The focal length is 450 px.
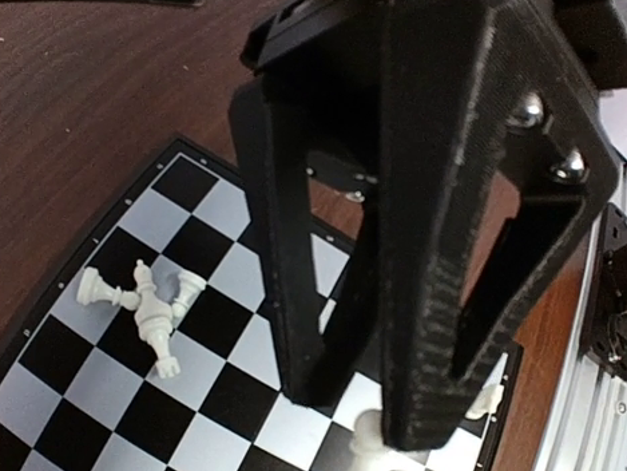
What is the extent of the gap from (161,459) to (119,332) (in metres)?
0.068

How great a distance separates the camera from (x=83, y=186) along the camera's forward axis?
0.267m

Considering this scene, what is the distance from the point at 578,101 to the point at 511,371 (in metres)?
0.253

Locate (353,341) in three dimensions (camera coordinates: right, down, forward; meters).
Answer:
(0.010, 0.027, 0.113)

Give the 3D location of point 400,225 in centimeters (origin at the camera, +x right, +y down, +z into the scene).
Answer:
(1.4, -0.2, 7.0)

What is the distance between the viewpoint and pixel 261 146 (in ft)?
0.344

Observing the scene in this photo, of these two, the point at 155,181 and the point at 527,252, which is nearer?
the point at 527,252

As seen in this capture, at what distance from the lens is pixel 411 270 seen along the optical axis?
6.9cm

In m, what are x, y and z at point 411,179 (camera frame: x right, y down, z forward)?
(0.015, -0.009, 0.068)

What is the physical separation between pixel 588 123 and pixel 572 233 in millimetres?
25

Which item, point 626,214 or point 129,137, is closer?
point 129,137

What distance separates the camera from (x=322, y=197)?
0.315m

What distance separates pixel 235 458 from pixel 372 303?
5.54 inches

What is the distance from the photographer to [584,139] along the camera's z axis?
0.250 feet

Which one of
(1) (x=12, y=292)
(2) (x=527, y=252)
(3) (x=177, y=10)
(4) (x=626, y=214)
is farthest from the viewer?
(4) (x=626, y=214)

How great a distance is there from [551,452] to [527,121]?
30.2 centimetres

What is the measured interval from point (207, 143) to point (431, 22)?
0.265m

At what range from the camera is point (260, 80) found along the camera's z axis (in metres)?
0.106

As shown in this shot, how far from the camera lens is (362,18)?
0.079m

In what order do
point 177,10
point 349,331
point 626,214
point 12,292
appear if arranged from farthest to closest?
point 626,214, point 177,10, point 12,292, point 349,331

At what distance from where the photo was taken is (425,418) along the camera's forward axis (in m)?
0.072

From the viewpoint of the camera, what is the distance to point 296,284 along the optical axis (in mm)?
104

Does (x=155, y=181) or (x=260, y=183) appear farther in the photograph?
(x=155, y=181)
